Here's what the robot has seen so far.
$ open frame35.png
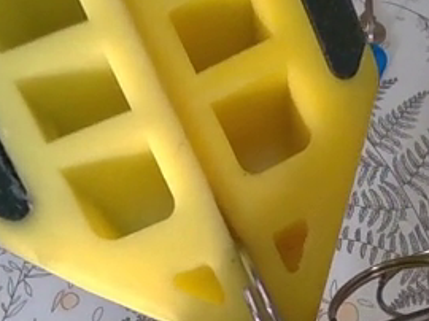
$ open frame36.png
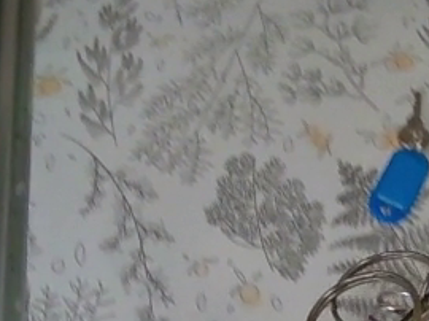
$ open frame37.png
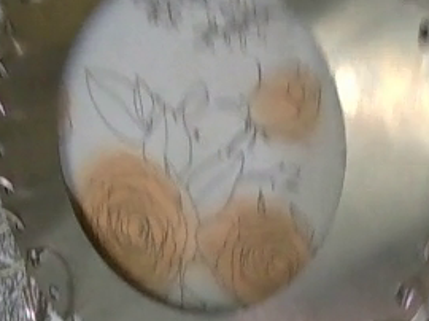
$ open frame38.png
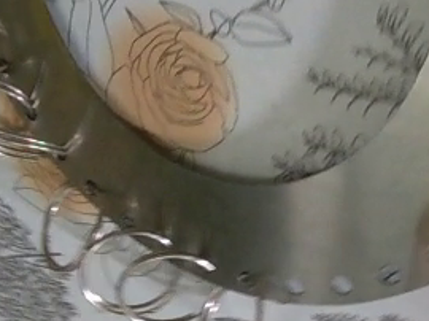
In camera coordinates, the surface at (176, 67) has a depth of 5 in.
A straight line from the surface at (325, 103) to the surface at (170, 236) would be 2 in long.
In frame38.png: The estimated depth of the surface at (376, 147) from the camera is 4 in.
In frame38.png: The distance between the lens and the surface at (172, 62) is 5 in.
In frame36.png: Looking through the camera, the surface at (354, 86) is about 14 in away.
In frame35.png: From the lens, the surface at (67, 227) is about 3 in away.
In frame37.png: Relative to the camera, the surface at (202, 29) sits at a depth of 6 in.
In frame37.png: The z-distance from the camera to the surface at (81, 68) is 7 in.
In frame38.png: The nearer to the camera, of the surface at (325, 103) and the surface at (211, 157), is the surface at (325, 103).
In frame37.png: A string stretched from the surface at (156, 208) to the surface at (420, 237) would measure 3 in.
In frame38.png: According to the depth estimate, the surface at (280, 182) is 5 in from the camera.
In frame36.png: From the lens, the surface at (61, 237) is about 12 in away.
